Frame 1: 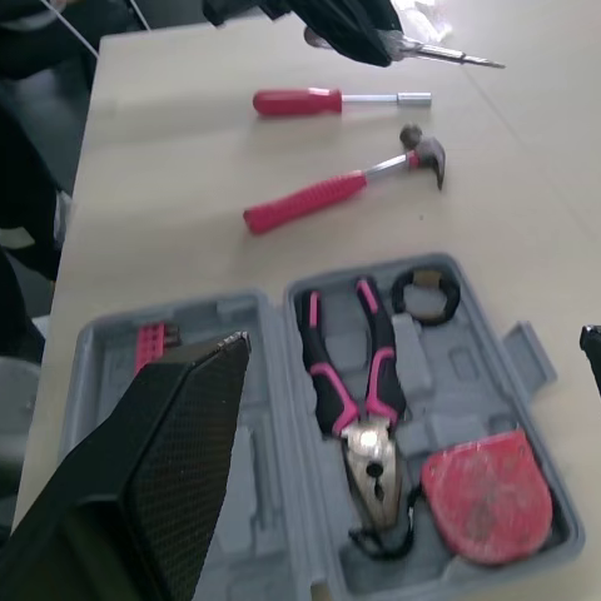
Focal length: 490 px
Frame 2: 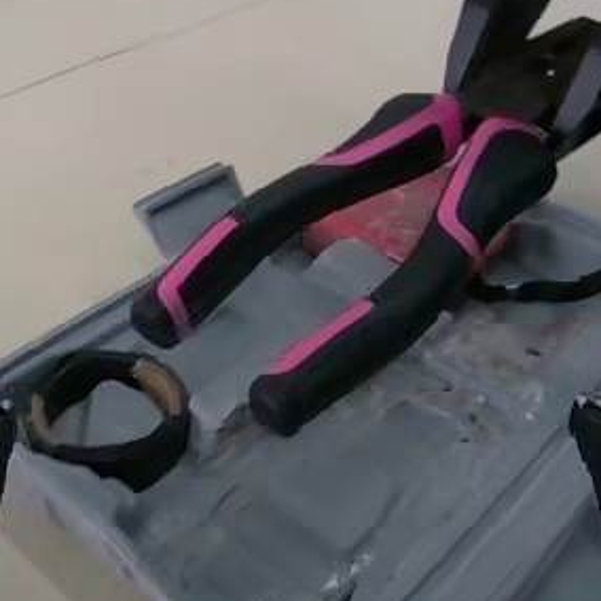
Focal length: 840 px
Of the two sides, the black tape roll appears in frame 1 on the right.
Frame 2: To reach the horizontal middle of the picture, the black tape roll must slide right.
